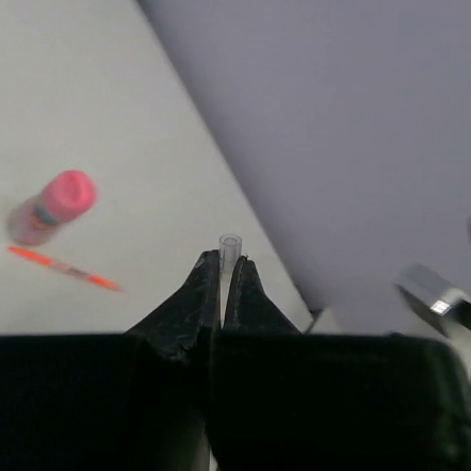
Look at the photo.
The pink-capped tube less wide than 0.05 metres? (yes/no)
yes

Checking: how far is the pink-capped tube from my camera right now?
0.383 metres

